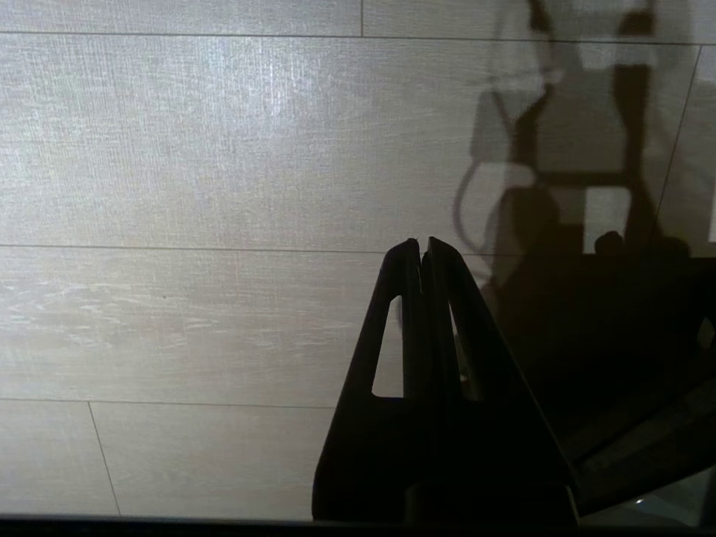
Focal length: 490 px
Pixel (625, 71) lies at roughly 40.6 centimetres from the camera.
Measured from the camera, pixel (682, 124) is 41.9 centimetres away.
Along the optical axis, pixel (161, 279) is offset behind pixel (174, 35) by 9.2 centimetres.
